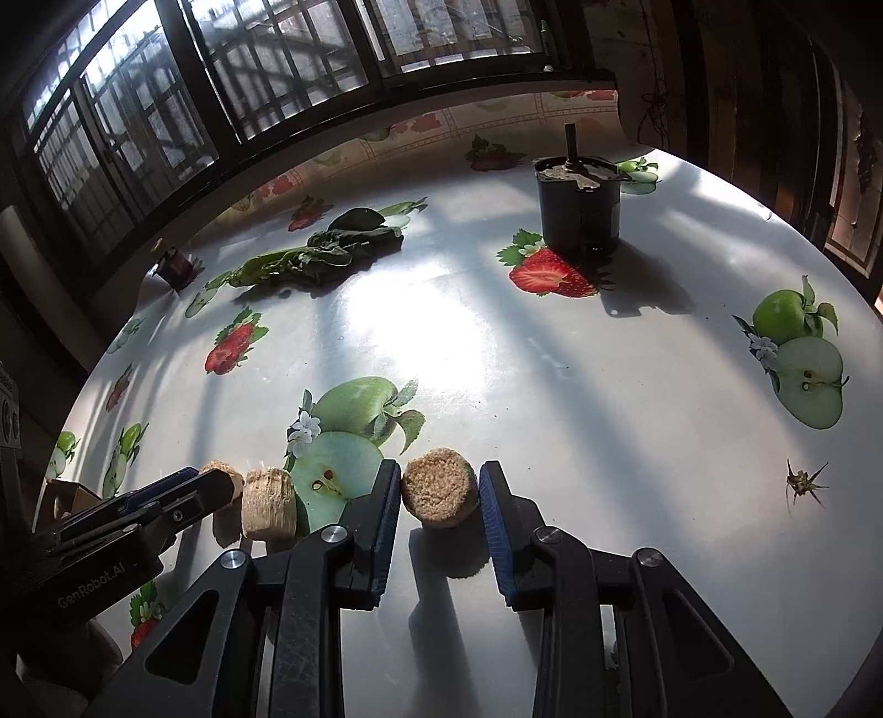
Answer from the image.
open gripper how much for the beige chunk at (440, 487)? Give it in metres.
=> Roughly 0.027 m.
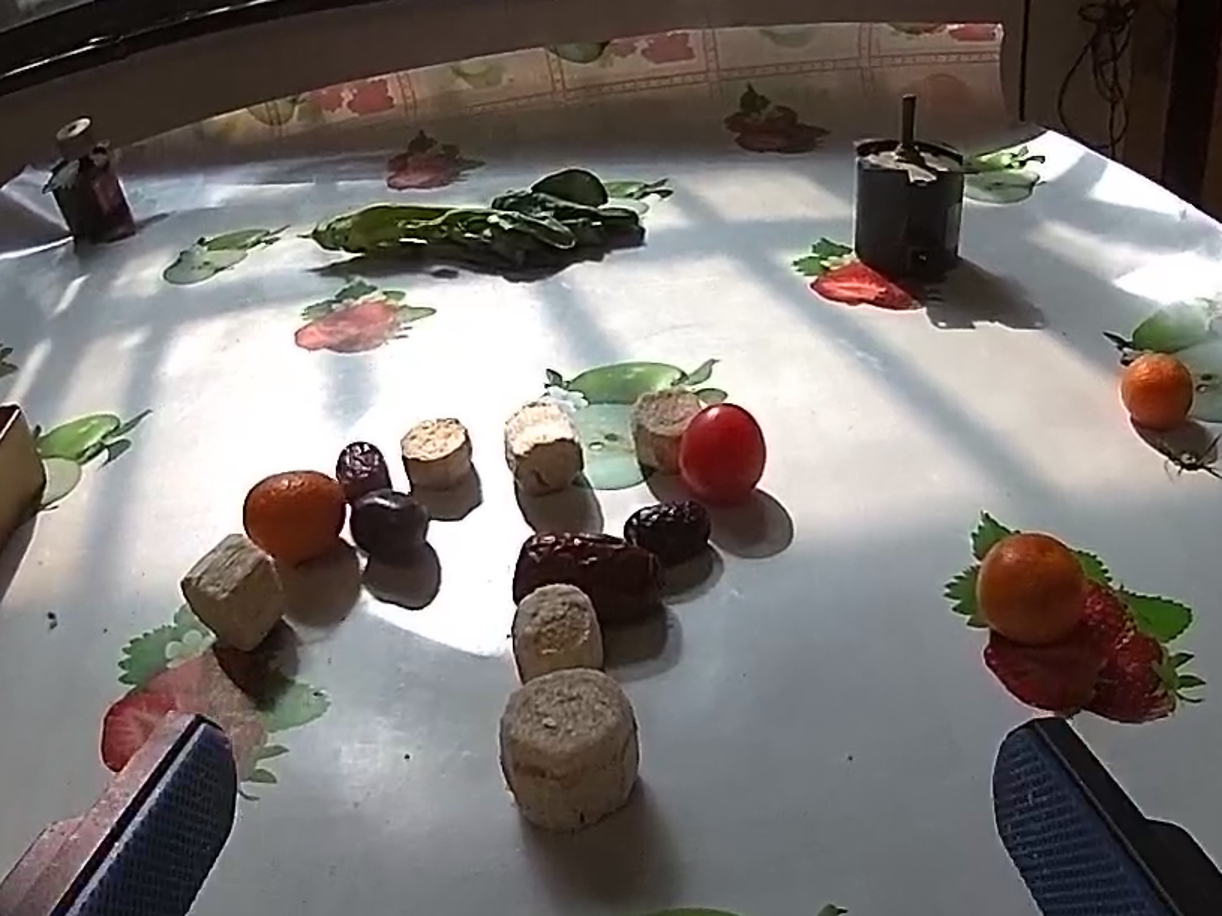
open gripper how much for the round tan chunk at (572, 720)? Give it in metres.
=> Roughly 0.032 m.
